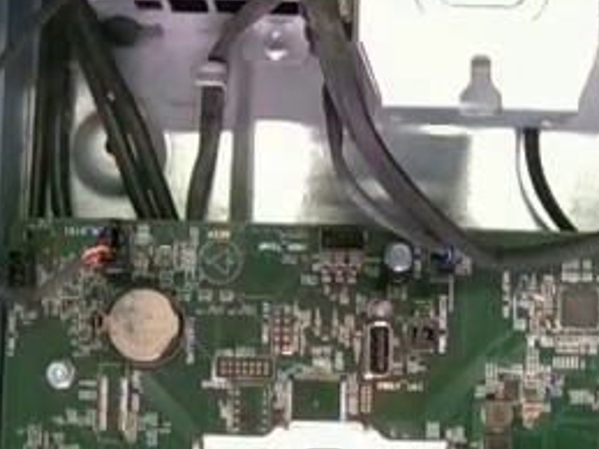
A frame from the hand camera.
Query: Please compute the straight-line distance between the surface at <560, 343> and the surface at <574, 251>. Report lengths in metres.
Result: Around 0.027 metres, point to point.
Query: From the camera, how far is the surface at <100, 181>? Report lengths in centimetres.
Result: It's roughly 28.2 centimetres from the lens.
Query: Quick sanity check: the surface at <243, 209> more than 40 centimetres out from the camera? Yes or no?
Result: no
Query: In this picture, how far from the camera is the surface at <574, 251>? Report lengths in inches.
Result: Around 9.9 inches.
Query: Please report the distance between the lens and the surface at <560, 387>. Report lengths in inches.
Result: Around 10.0 inches.
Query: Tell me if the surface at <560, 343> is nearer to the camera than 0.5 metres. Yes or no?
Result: yes
